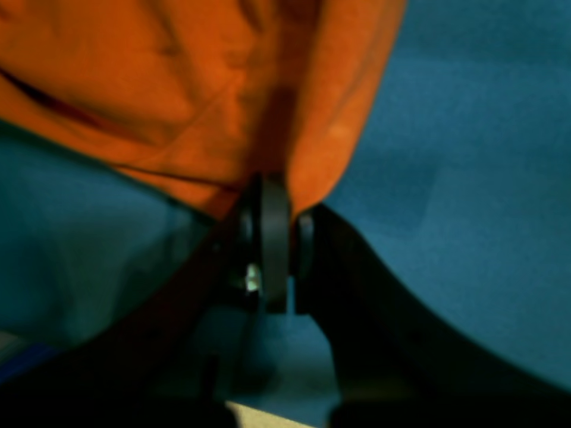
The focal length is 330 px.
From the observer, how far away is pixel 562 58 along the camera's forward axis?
98 millimetres

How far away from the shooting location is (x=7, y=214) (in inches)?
6.37

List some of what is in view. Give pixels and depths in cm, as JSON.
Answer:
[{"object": "t-shirt", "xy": [172, 88], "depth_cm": 11.1}, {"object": "table", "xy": [498, 148], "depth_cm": 10.8}]

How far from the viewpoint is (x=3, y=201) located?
0.16m

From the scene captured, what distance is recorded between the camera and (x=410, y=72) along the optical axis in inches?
4.24

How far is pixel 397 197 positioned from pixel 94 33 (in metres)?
0.12

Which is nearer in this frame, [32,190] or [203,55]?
[203,55]

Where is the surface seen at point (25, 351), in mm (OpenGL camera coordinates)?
(-298, -157, -369)

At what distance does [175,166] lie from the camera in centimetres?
12.1

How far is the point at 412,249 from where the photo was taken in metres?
0.12

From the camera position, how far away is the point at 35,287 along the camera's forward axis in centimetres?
17.1

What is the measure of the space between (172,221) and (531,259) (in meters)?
0.14

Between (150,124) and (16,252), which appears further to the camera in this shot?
(16,252)

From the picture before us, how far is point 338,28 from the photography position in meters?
0.09

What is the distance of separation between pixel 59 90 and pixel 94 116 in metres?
0.01

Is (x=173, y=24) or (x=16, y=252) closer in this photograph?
(x=173, y=24)

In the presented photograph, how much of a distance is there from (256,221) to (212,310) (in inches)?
1.45

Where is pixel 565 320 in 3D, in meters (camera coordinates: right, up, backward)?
(0.102, -0.039, -0.118)
